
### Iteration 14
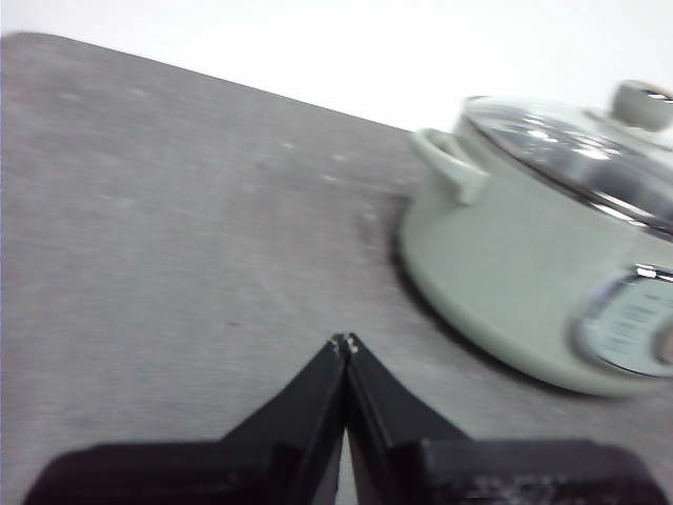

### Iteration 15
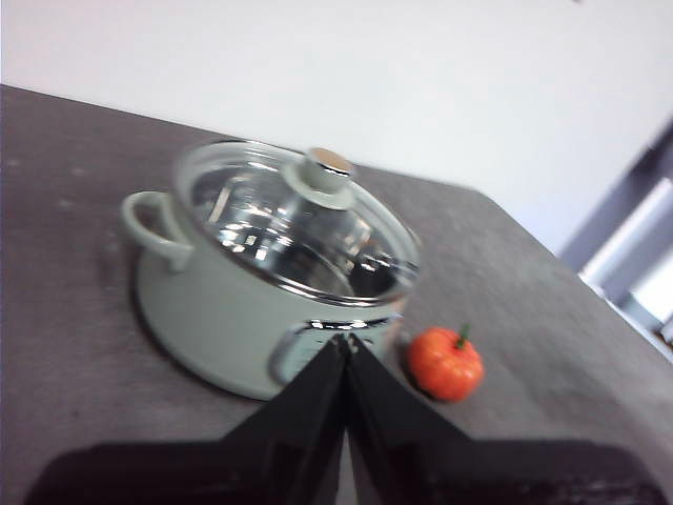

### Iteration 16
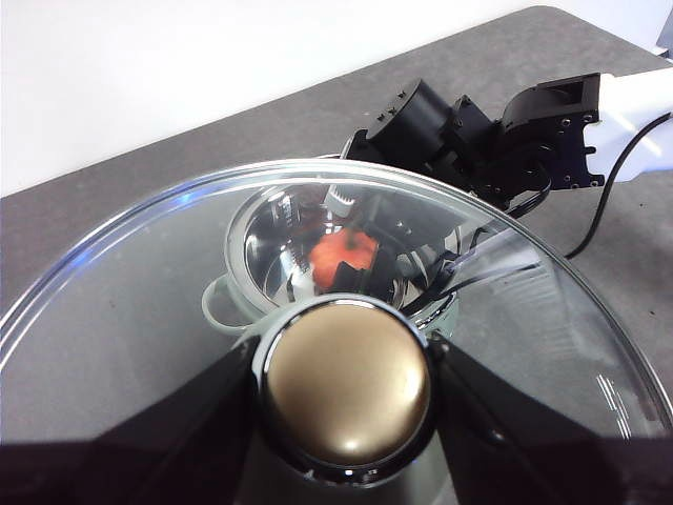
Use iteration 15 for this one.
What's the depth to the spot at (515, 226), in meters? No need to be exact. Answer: About 1.14 metres from the camera.
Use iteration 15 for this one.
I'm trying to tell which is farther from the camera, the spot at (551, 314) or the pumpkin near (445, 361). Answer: The spot at (551, 314) sits farther back.
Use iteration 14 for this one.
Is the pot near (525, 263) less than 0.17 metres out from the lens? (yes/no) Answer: no
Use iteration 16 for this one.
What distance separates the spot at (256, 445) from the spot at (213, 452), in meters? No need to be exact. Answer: Roughly 0.02 metres in a straight line.
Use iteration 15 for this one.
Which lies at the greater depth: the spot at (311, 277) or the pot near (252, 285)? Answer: Farther: the spot at (311, 277)
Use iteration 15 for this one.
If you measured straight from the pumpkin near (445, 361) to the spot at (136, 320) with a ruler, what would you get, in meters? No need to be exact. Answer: They're about 0.31 metres apart.
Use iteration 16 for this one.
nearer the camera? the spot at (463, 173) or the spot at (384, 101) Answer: That's the spot at (463, 173).
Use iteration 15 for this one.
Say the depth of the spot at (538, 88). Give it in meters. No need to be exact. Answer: 1.11 metres from the camera.
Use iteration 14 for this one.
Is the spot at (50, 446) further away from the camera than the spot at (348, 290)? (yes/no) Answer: no
